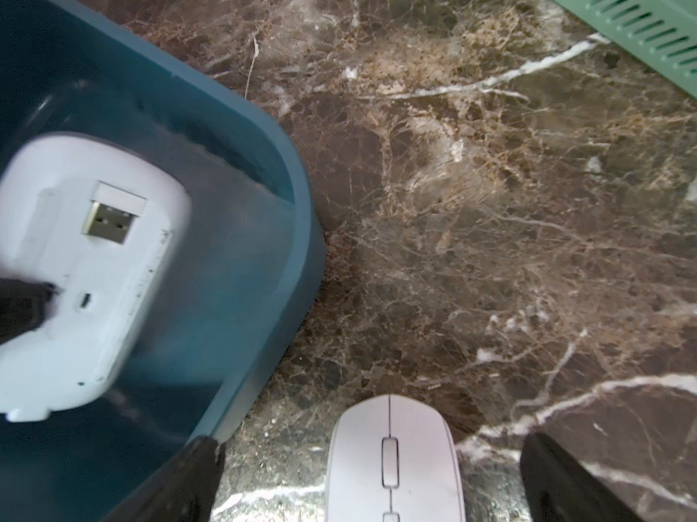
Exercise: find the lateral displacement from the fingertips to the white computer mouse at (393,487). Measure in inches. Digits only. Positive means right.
+0.4
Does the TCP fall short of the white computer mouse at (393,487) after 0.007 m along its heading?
Yes
